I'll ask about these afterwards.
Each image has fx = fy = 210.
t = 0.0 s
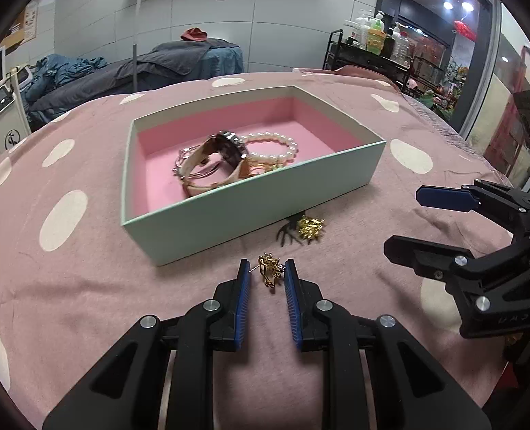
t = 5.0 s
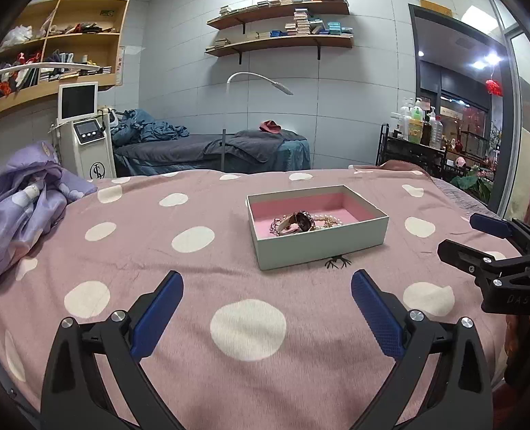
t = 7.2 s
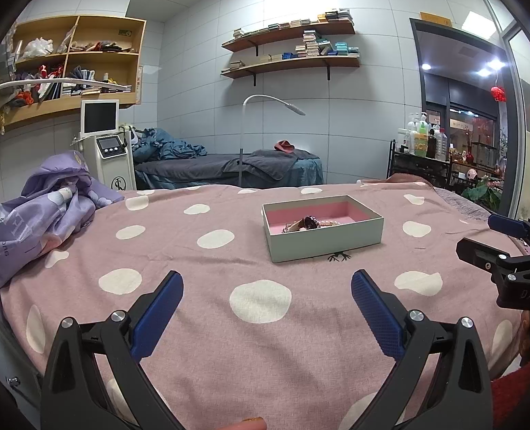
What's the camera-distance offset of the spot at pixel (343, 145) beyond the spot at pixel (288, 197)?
85.4 centimeters

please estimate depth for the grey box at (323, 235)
31.1 centimeters

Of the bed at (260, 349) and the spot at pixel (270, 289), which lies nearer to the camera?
The bed at (260, 349)

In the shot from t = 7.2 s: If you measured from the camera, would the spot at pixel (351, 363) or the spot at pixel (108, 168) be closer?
The spot at pixel (351, 363)

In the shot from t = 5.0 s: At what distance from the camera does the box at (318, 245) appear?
26.5 centimeters

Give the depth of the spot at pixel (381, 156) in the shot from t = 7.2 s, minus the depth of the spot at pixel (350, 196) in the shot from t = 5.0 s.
96.6 centimeters

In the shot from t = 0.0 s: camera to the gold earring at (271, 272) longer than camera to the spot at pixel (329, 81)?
No

